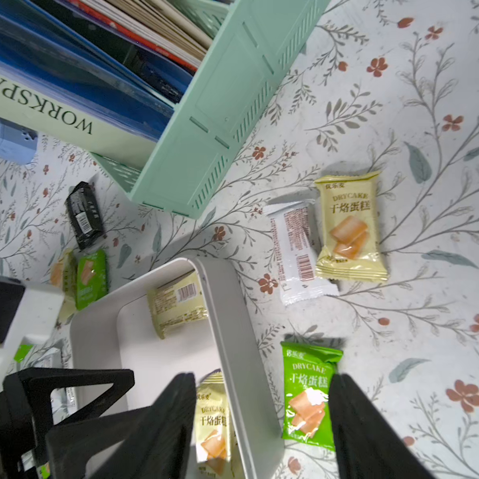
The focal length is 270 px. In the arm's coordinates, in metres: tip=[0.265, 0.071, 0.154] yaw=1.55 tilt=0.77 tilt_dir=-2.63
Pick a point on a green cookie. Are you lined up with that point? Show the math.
Green cookie: pixel (307, 398)
Spot straight below the gripper: (343, 330)
Gap right in the picture ≈ -0.029 m
Gap up in the picture ≈ -0.050 m
Picture right, in the arm's axes = (cos(yaw), sin(yaw)) = (cos(1.55), sin(1.55)) = (0.021, 1.000)
Picture up, in the arm's axes = (-sin(yaw), cos(yaw)) = (-1.000, 0.021)
Move = gap right × picture right + gap up × picture up = -0.029 × (0.021, 1.000) + (-0.050) × (-1.000, 0.021) = (0.049, -0.030) m
Target = tip + move = (0.265, 0.071) + (0.049, -0.030) = (0.314, 0.041) m
Distance to move = √(0.049² + (-0.030)²) = 0.057 m
Lined up (within 0.02 m)? 0.057 ≥ 0.02, so no
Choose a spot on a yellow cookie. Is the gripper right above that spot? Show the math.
Yellow cookie: pixel (349, 228)
Spot straight below the gripper: (343, 330)
Gap right in the picture ≈ 0.011 m
Gap up in the picture ≈ 0.077 m
Picture right, in the arm's axes = (cos(yaw), sin(yaw)) = (cos(1.55), sin(1.55)) = (0.021, 1.000)
Picture up, in the arm's axes = (-sin(yaw), cos(yaw)) = (-1.000, 0.021)
Move = gap right × picture right + gap up × picture up = 0.011 × (0.021, 1.000) + 0.077 × (-1.000, 0.021) = (-0.077, 0.013) m
Target = tip + move = (0.265, 0.071) + (-0.077, 0.013) = (0.188, 0.084) m
Distance to move = √((-0.077)² + 0.013²) = 0.078 m
Lined up (within 0.02 m)? 0.078 ≥ 0.02, so no
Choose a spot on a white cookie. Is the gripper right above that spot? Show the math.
White cookie: pixel (297, 253)
Spot straight below the gripper: (343, 330)
Gap right in the picture ≈ -0.034 m
Gap up in the picture ≈ 0.060 m
Picture right, in the arm's axes = (cos(yaw), sin(yaw)) = (cos(1.55), sin(1.55)) = (0.021, 1.000)
Picture up, in the arm's axes = (-sin(yaw), cos(yaw)) = (-1.000, 0.021)
Move = gap right × picture right + gap up × picture up = -0.034 × (0.021, 1.000) + 0.060 × (-1.000, 0.021) = (-0.061, -0.033) m
Target = tip + move = (0.265, 0.071) + (-0.061, -0.033) = (0.204, 0.038) m
Distance to move = √((-0.061)² + (-0.033)²) = 0.069 m
Lined up (within 0.02 m)? 0.069 ≥ 0.02, so no
